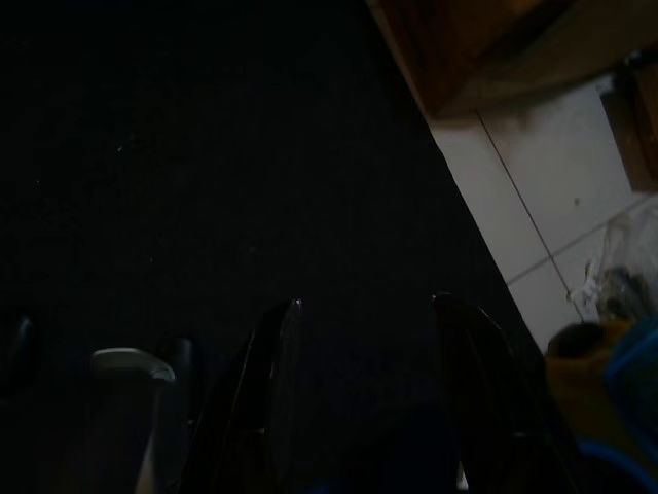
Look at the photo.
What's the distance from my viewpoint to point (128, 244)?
599 millimetres.
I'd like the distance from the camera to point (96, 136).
599 millimetres.
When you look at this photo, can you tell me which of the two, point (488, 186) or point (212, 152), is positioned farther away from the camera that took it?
Point (488, 186).
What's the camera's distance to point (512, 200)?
827 millimetres.
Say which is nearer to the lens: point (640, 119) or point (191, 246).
Point (191, 246).
